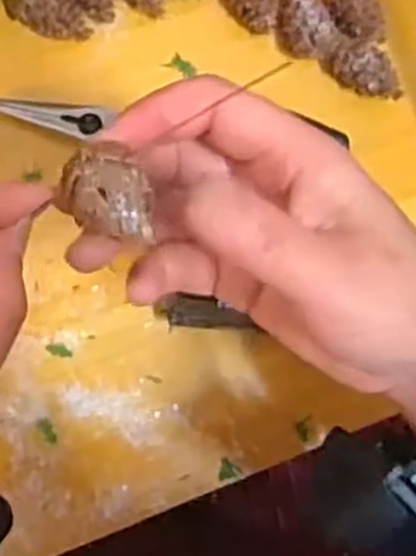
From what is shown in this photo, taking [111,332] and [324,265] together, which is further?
[111,332]

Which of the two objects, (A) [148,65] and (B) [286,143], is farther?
(A) [148,65]

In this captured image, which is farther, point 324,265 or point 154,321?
point 154,321

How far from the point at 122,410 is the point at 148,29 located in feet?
0.578

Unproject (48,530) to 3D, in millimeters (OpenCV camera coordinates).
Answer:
(-71, 112, 379)

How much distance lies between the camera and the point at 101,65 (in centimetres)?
39.5

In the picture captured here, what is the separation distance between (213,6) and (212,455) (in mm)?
210

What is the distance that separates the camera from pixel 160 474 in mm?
390

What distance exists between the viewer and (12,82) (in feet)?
1.277

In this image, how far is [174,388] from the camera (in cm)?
39.2

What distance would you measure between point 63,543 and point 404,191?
0.774 feet

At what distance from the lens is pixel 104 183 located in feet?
0.742

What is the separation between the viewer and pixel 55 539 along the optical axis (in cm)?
37.9

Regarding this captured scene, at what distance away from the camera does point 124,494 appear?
386 millimetres

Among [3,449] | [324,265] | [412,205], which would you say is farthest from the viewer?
[412,205]

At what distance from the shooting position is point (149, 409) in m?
0.389

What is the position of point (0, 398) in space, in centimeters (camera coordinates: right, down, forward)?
(-9.2, 5.4, 37.9)

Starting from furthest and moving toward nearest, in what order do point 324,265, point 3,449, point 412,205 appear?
point 412,205, point 3,449, point 324,265

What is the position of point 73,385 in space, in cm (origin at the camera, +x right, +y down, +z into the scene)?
(-6.0, 4.8, 38.4)

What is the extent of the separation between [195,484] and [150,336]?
0.071m

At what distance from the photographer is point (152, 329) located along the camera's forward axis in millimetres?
393

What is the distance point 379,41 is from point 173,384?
0.188 metres

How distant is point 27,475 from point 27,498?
0.033 ft
